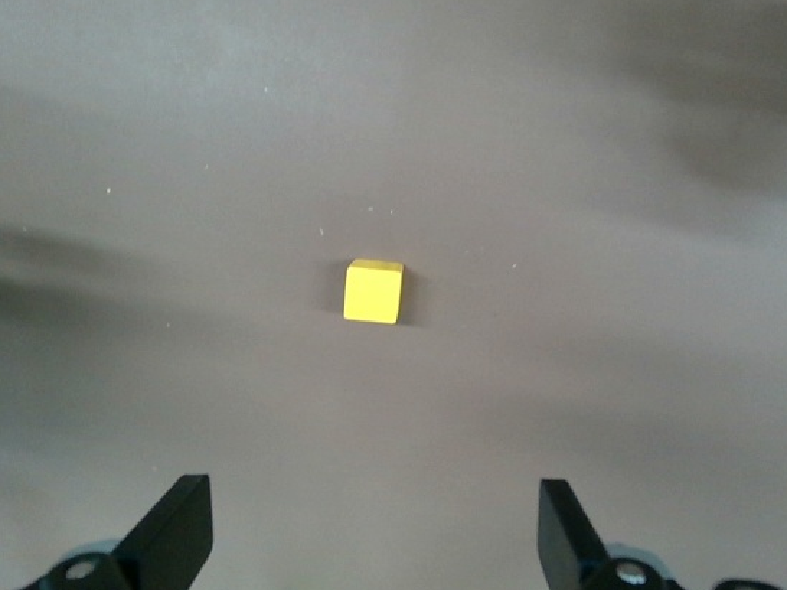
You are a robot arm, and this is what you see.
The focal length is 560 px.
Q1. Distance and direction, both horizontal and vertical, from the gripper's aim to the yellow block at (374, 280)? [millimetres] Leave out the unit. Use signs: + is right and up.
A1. (-26, +27)

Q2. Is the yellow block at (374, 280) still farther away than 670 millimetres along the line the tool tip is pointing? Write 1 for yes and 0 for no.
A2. 0

